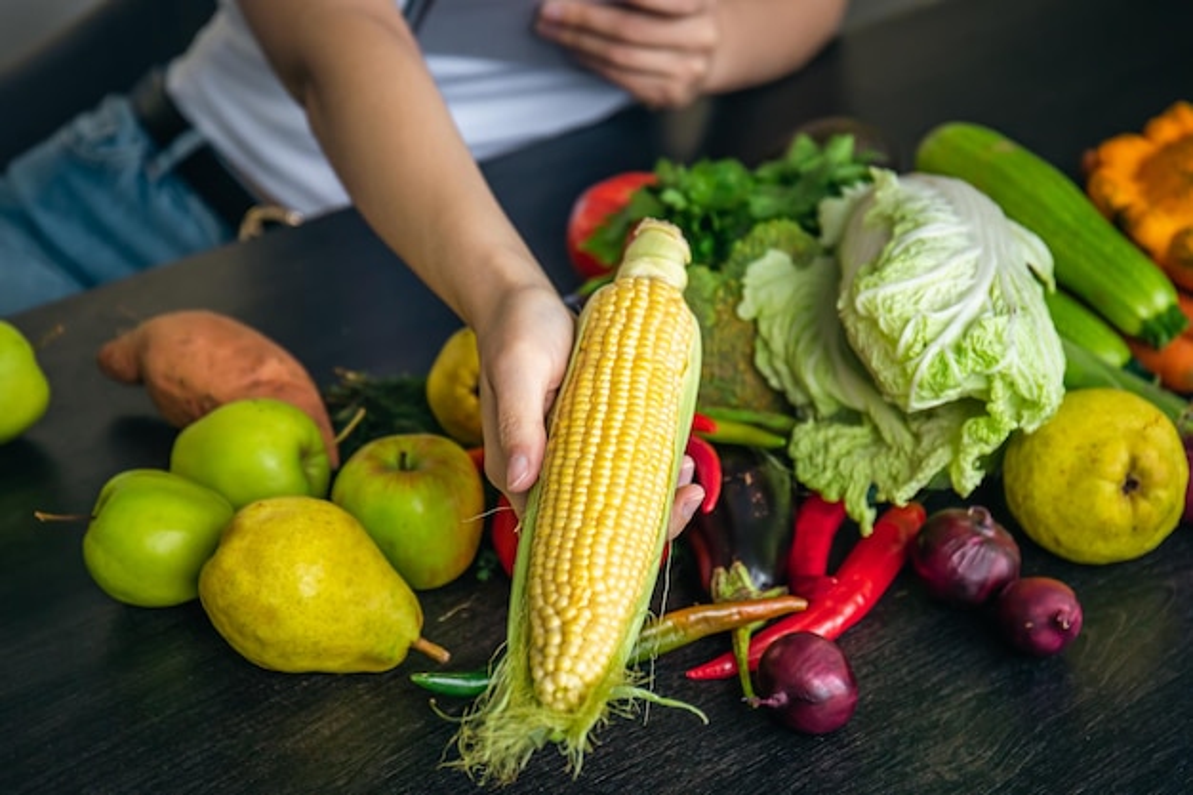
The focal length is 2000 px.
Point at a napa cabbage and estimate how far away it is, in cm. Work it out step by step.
Pixel: (906, 338)
Edges: (852, 517), (951, 178)
Span in the image = sqrt((951 - 852)^2 + (517 - 178)^2) = 353 px
Physical span: about 16.5 cm
Depth = focal length * physical span / span in the image = 2000 * 16.5 / 353 = 93.5 cm
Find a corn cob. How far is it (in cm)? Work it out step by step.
Pixel: (595, 517)
Edges: (511, 780), (671, 227)
Span in the image = sqrt((671 - 511)^2 + (780 - 227)^2) = 576 px
Physical span: about 22.6 cm
Depth = focal length * physical span / span in the image = 2000 * 22.6 / 576 = 78.5 cm
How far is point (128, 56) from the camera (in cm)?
144.8
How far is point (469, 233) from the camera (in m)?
0.897
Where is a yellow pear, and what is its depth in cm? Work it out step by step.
Pixel: (309, 591)
Edges: (216, 550), (446, 654)
Span in the image = sqrt((446 - 216)^2 + (654 - 550)^2) = 252 px
Physical span: about 10.9 cm
Depth = focal length * physical span / span in the image = 2000 * 10.9 / 252 = 86.5 cm
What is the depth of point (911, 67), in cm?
140.6
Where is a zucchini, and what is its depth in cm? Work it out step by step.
Pixel: (1060, 227)
Edges: (942, 124), (1180, 330)
Span in the image = sqrt((1180 - 942)^2 + (330 - 124)^2) = 315 px
Physical span: about 16.9 cm
Depth = focal length * physical span / span in the image = 2000 * 16.9 / 315 = 107.3 cm
